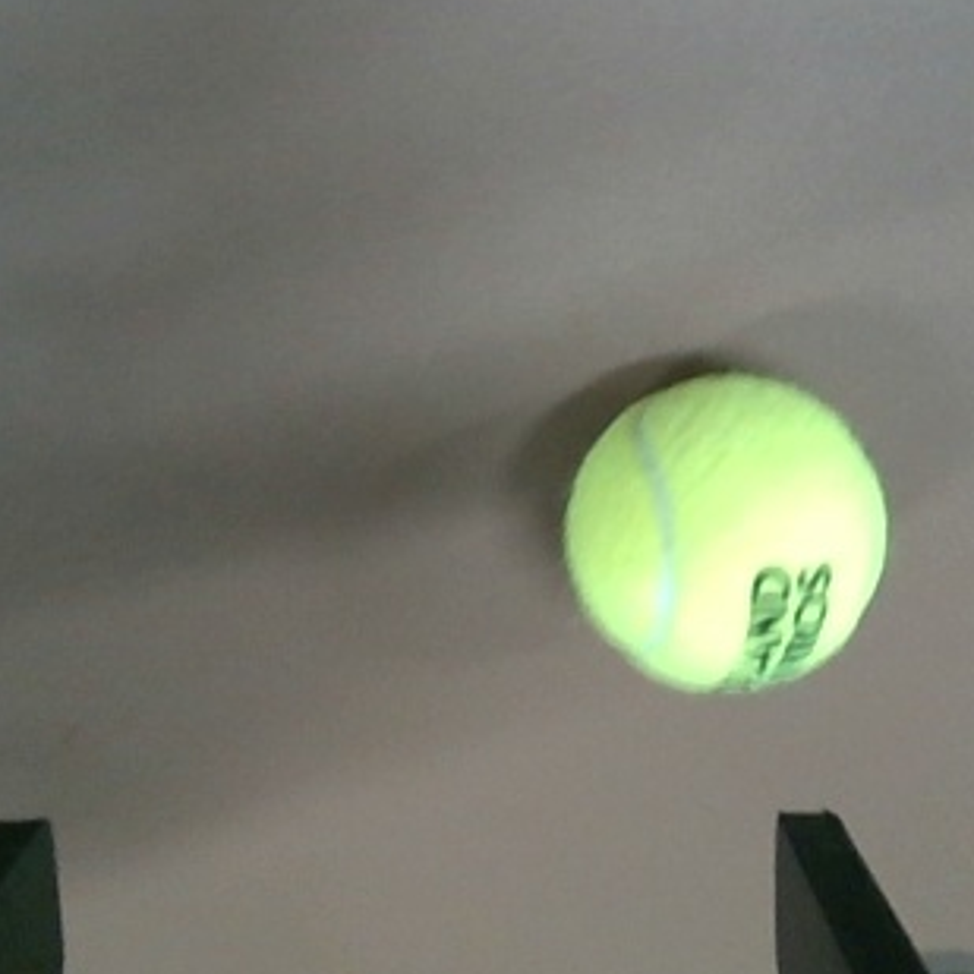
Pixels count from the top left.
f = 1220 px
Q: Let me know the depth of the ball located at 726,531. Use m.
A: about 0.244 metres
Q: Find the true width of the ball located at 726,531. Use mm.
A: about 69 millimetres
